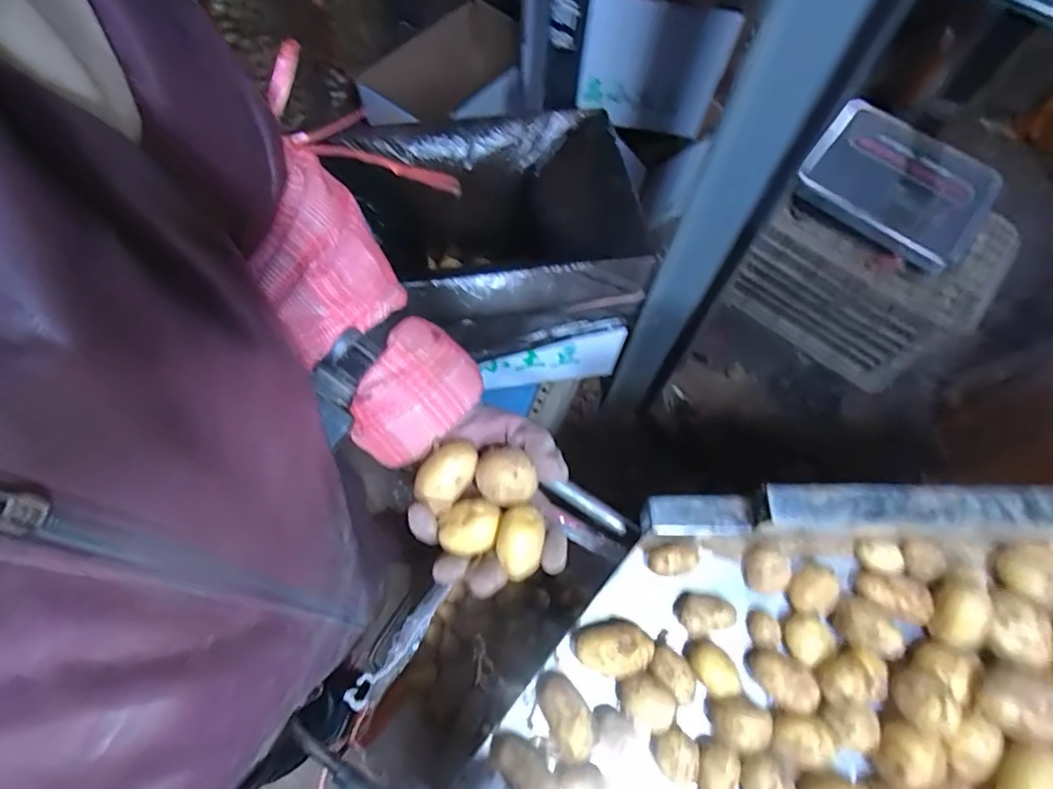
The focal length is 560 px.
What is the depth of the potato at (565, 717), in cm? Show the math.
Edge pixels: (550, 671), (585, 762)
Real size ≈ 6.9 cm
Apparent size = √((585 − 550)² + (762 − 671)²) = 97 px
Distance from the camera = focal length × real size / apparent size = 560 × 6.9 / 97 = 39.8 cm
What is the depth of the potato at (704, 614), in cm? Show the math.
Edge pixels: (674, 613), (736, 613)
Real size ≈ 4.7 cm
Apparent size = 736 − 674 = 62 px
Distance from the camera = focal length × real size / apparent size = 560 × 4.7 / 62 = 42.5 cm
